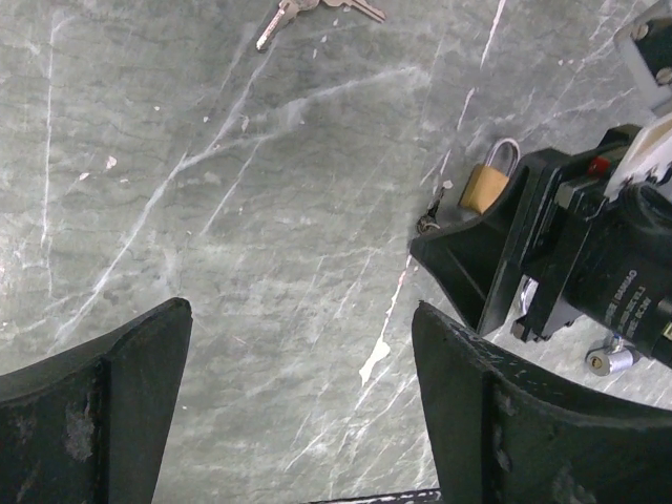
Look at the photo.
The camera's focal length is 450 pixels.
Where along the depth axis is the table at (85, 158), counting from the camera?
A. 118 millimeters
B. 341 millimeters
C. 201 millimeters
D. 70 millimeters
C
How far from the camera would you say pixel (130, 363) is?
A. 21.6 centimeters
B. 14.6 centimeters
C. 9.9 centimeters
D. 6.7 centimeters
C
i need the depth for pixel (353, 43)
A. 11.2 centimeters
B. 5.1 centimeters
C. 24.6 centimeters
C
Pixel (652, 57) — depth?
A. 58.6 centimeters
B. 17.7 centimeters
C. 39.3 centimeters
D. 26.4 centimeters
B
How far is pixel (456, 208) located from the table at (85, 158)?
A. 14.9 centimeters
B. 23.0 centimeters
B
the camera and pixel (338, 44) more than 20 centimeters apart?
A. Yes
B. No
A
